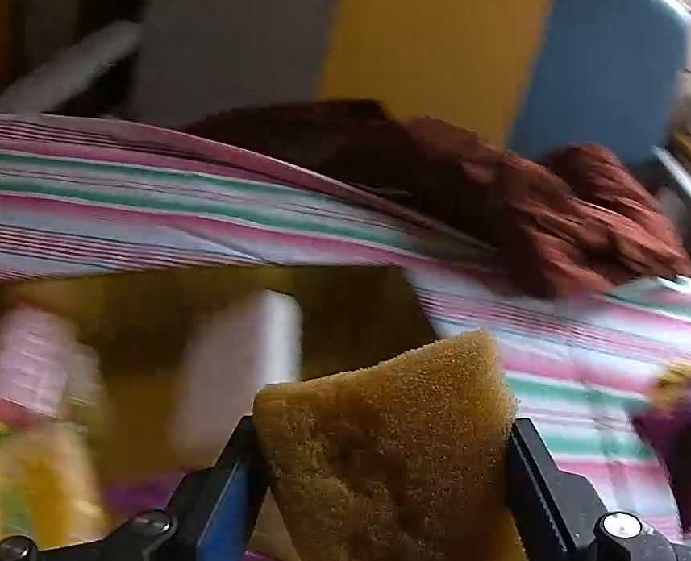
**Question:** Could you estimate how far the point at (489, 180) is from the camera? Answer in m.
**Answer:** roughly 0.395 metres

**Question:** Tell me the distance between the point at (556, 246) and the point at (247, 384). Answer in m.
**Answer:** roughly 0.286 metres

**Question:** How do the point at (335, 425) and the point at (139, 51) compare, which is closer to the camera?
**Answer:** the point at (335, 425)

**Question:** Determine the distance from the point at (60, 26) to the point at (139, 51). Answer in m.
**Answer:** roughly 0.479 metres

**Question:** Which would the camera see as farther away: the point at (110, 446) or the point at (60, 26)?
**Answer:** the point at (60, 26)

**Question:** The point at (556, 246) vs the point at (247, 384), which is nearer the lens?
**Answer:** the point at (247, 384)

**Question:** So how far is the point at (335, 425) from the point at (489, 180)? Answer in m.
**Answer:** roughly 0.338 metres

